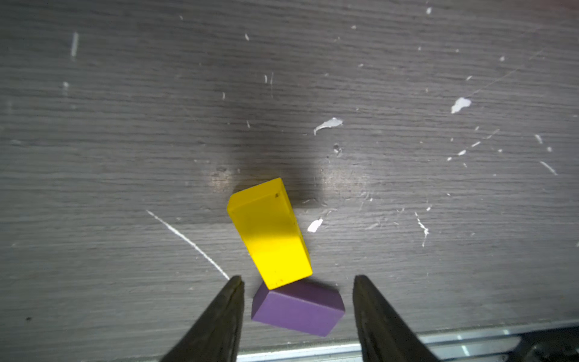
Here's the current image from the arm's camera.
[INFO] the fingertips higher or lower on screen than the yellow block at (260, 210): lower
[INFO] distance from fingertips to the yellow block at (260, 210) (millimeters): 38
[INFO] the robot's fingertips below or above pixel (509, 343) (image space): above
